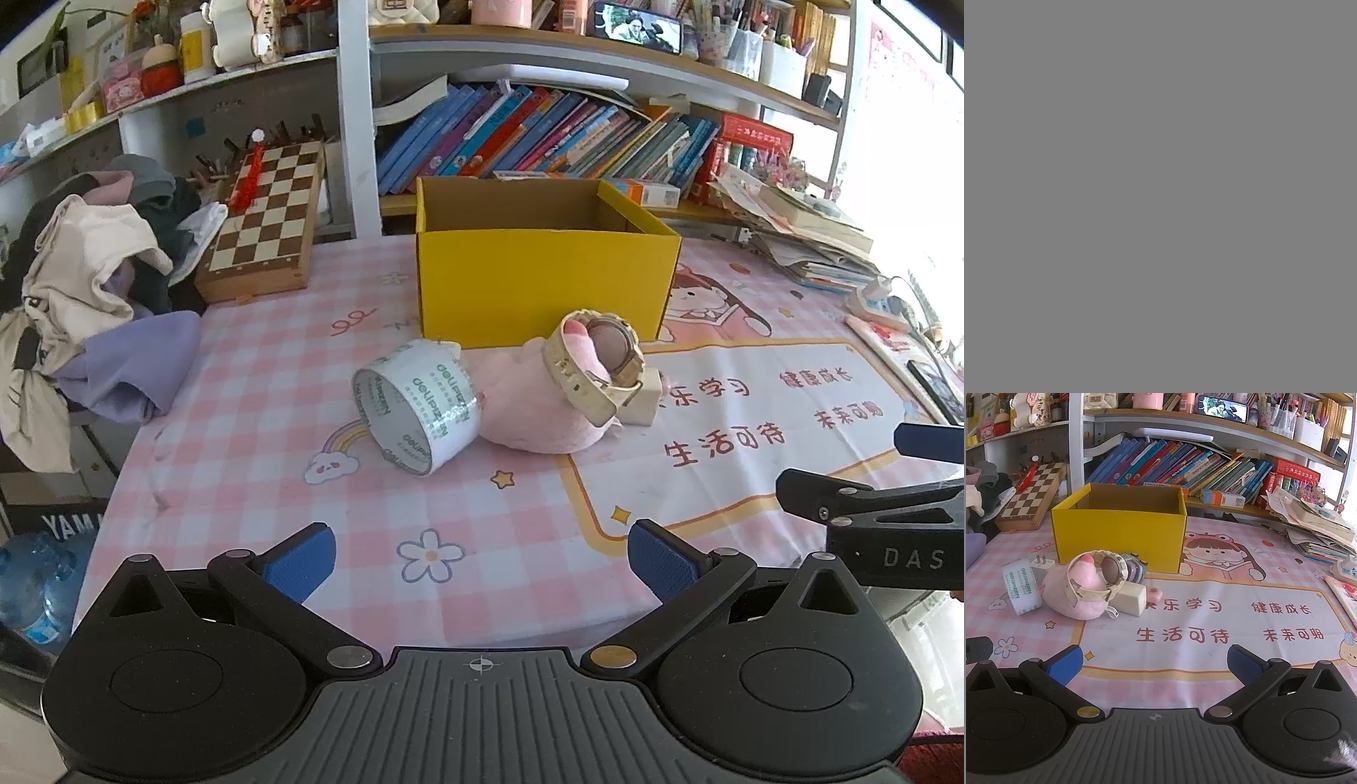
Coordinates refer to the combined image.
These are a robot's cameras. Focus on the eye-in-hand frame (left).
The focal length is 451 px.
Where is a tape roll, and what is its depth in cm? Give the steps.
Pixel: (421, 411)
Edges: (393, 352), (450, 459)
Size in the image = √((450 - 393)² + (459 - 352)²) = 121 px
Actual size ≈ 7.6 cm
Distance = focal length × actual size / size in the image = 451 × 7.6 / 121 = 28.3 cm
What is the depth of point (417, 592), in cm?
24.7
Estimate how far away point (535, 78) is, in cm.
48.9
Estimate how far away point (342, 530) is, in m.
0.276
